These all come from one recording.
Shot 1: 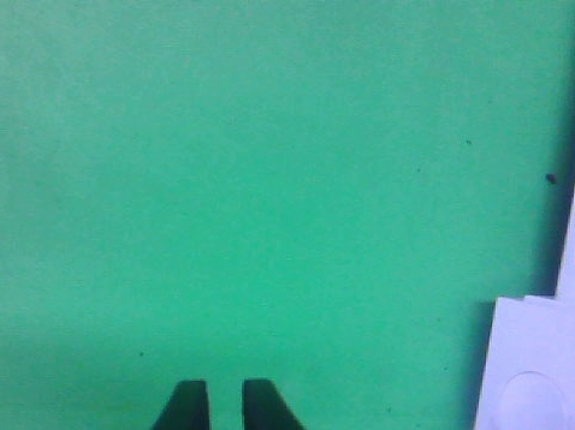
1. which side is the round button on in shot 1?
right
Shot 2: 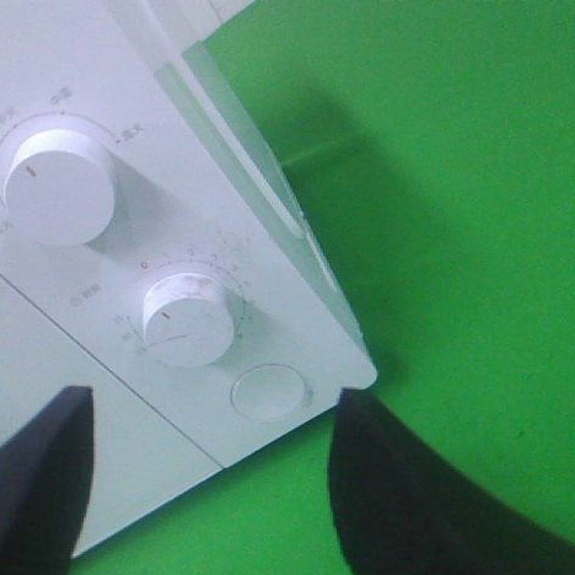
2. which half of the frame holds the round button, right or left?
left
